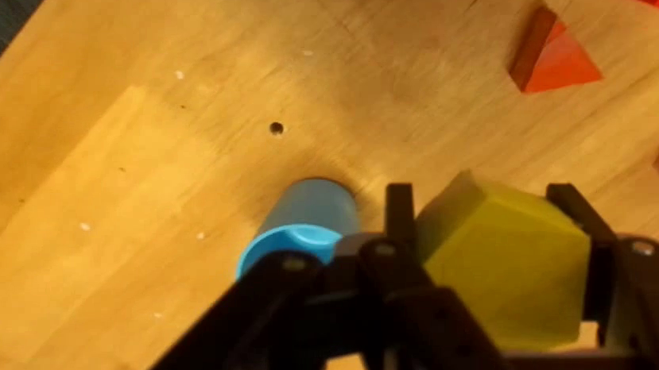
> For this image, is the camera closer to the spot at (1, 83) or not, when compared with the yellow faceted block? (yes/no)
no
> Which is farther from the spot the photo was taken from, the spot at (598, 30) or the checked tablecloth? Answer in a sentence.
No checked tablecloth in view, so I can't say.
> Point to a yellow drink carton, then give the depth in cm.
No yellow drink carton in view, so I can't say.
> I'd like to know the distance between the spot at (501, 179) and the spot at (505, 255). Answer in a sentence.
My estimate is 27.3 centimeters.
